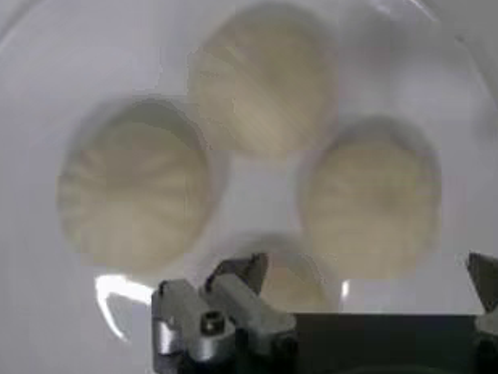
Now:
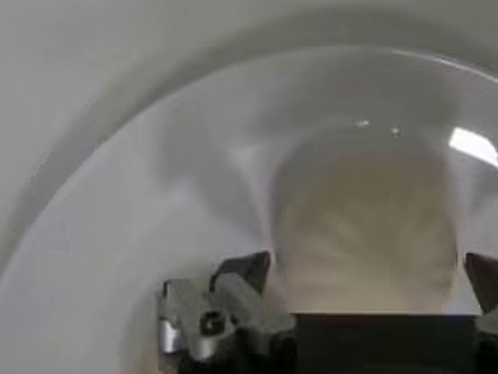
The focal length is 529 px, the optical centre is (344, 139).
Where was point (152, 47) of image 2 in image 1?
out of view
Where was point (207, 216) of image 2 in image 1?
[130, 57]
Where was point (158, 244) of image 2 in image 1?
[90, 75]
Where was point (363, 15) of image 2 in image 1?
out of view
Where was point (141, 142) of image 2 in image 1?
out of view
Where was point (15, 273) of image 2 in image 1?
out of view
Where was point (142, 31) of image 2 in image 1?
out of view
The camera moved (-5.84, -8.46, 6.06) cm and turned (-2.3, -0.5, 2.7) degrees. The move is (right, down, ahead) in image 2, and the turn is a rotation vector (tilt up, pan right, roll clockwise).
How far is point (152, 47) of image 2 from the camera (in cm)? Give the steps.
Same point in image 1: out of view, so can't triangulate
Depth by eye ≈ 23.5 cm
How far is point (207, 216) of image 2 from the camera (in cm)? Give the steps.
Same point in image 1: (130, 57)
Lens distortion: small
Without the rotation = (130, 57) rotated by (2.3, 0.5, -2.7) degrees = (130, 46)
Disparity in y = 46 - 216 = -170 px
Pixels from centre = 46 - 139 = -93 px
Depth = (focal length · move down - pixels from centre · move ahead) / disparity = (529 · (-8.46) - (-93) · 6.06) / (-170) = (-4475.34 - (-563.58)) / (-170) = -3911.76 / (-170) = 23.0 cm
